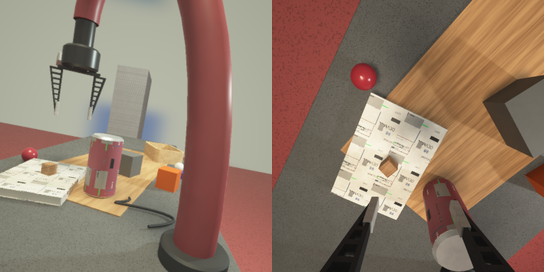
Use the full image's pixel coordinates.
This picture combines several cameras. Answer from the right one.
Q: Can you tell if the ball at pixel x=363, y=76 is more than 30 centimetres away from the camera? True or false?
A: False
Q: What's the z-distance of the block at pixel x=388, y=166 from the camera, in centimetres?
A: About 24.4 centimetres
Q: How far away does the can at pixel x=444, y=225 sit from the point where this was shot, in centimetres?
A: About 18.8 centimetres
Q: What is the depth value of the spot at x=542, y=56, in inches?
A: About 9.5 inches
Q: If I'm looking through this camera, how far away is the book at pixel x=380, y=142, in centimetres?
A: About 25.7 centimetres
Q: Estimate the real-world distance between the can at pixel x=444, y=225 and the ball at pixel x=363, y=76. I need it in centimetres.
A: About 22.7 centimetres
